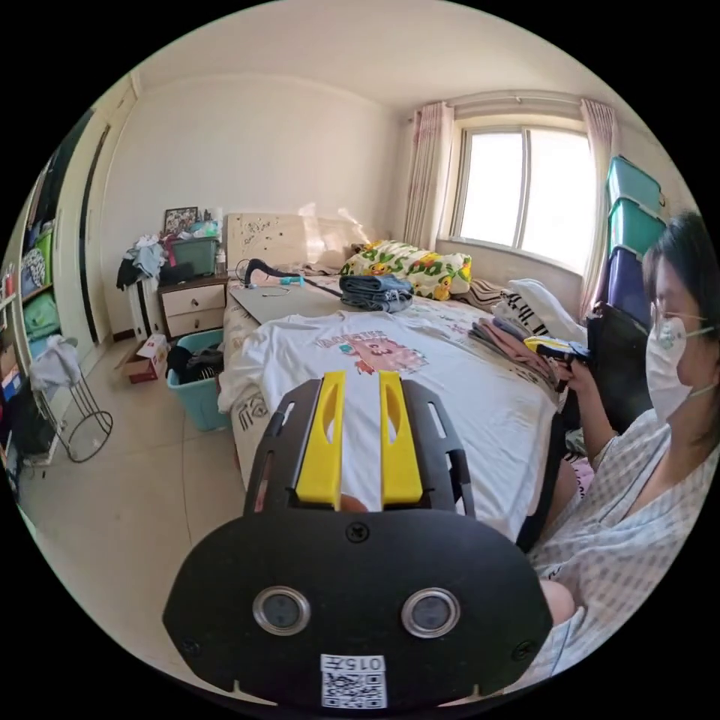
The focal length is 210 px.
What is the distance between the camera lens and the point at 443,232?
2313mm

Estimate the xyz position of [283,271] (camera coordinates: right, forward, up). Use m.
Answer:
(-0.829, 1.970, 0.978)

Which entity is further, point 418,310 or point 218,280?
point 218,280

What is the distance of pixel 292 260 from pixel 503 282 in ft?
7.987

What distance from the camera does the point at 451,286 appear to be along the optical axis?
178.2cm

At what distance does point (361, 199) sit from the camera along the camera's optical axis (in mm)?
2452

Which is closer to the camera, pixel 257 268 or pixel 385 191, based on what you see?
pixel 257 268

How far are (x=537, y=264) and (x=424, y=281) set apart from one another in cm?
125.3

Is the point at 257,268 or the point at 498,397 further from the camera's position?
the point at 257,268

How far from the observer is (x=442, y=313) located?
119.3 centimetres

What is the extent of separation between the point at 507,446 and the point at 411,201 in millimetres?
3139

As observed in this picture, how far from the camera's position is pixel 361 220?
2629 mm

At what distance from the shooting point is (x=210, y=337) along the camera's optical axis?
1201 millimetres

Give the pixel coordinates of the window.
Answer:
[525,195]

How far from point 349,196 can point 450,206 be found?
4.516 feet

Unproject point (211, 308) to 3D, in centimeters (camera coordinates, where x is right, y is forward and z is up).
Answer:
(-139.6, 159.8, 52.8)

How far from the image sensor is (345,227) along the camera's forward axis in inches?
100.45

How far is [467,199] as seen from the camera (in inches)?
80.47

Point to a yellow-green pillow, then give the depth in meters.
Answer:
[409, 266], 1.829 meters
